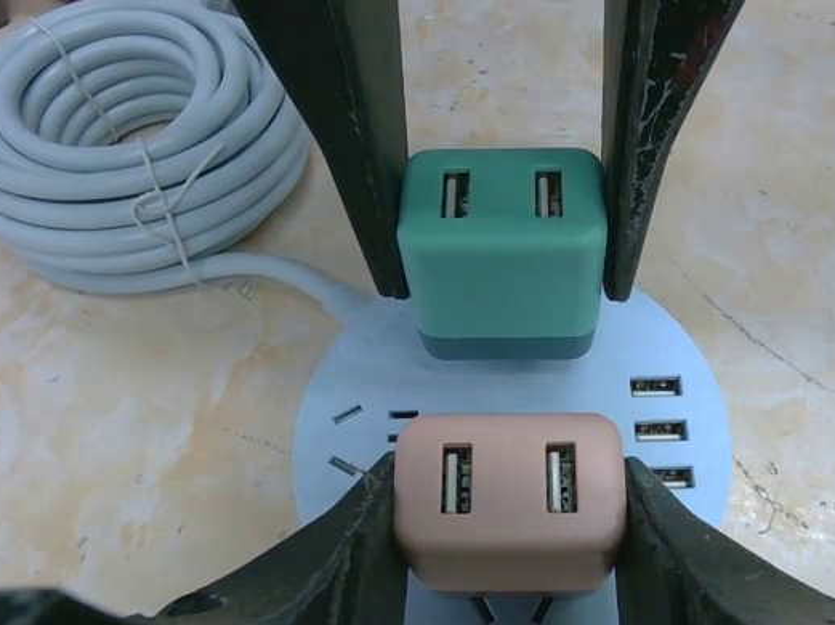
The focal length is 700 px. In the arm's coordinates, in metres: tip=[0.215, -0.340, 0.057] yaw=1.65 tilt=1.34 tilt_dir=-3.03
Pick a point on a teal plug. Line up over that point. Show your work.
Teal plug: at (504, 207)
Spot straight below the gripper: (513, 474)
Gap right in the image: about 0.003 m
Gap up in the image: about 0.038 m
Image right, in the arm's axes = (cos(yaw), sin(yaw)) = (cos(1.65), sin(1.65)) = (-0.079, 0.997)
Image up, in the arm's axes = (-sin(yaw), cos(yaw)) = (-0.997, -0.079)
Move = gap right * image right + gap up * image up = 0.003 * (-0.079, 0.997) + 0.038 * (-0.997, -0.079) = (-0.038, 0.000) m
Target = tip + move = (0.215, -0.340) + (-0.038, 0.000) = (0.177, -0.340) m
Length of the move = sqrt((-0.038)^2 + 0.000^2) = 0.038 m
Lined up already (within 0.02 m)? 0.038 >= 0.02, so no
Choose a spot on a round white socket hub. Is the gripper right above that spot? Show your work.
Round white socket hub: at (380, 383)
Spot straight below the gripper: (513, 474)
Gap right in the image: about -0.035 m
Gap up in the image: about 0.030 m
Image right, in the arm's axes = (cos(yaw), sin(yaw)) = (cos(1.65), sin(1.65)) = (-0.079, 0.997)
Image up, in the arm's axes = (-sin(yaw), cos(yaw)) = (-0.997, -0.079)
Move = gap right * image right + gap up * image up = -0.035 * (-0.079, 0.997) + 0.030 * (-0.997, -0.079) = (-0.027, -0.037) m
Target = tip + move = (0.215, -0.340) + (-0.027, -0.037) = (0.188, -0.377) m
Length of the move = sqrt((-0.027)^2 + (-0.037)^2) = 0.046 m
Lined up (within 0.02 m)? 0.046 >= 0.02, so no
